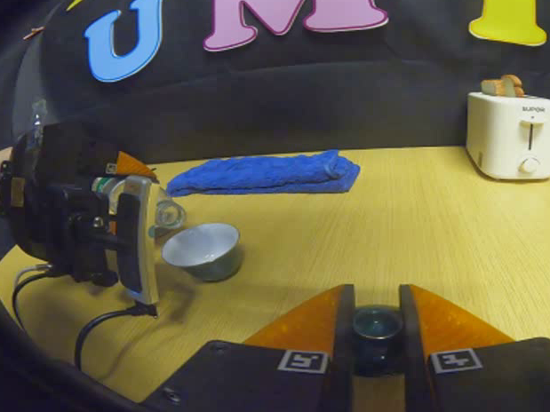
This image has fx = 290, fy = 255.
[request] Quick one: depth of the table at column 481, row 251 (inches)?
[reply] 9.2 inches
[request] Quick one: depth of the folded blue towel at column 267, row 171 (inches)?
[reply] 21.0 inches
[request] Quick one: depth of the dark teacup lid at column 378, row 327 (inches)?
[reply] 4.2 inches
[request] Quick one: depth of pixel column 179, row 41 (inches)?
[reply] 21.1 inches
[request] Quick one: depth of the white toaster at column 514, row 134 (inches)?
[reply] 11.6 inches
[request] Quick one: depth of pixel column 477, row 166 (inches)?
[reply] 16.4 inches
